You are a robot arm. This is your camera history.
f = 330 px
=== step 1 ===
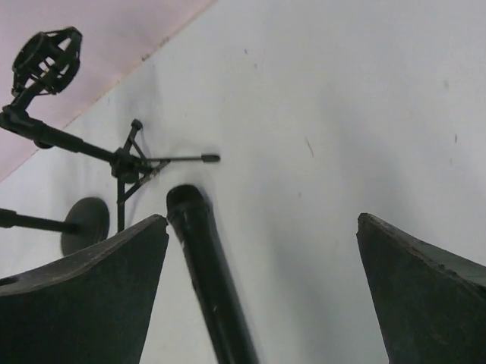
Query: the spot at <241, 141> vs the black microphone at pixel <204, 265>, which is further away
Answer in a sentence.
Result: The spot at <241, 141> is deeper.
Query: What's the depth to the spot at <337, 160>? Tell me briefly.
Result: About 0.327 m from the camera.
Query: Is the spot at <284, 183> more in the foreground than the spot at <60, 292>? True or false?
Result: False.
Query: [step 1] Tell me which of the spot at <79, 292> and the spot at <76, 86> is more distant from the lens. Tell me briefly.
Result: the spot at <76, 86>
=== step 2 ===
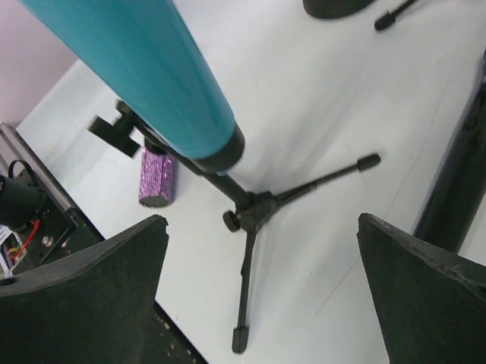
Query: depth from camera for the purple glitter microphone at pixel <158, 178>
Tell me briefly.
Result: 0.383 m.
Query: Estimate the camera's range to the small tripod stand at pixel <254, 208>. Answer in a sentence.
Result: The depth is 0.293 m.
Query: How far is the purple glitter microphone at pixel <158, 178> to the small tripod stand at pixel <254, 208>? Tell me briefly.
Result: Around 0.142 m, point to point.
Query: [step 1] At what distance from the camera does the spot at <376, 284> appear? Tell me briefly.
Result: Maybe 0.123 m.
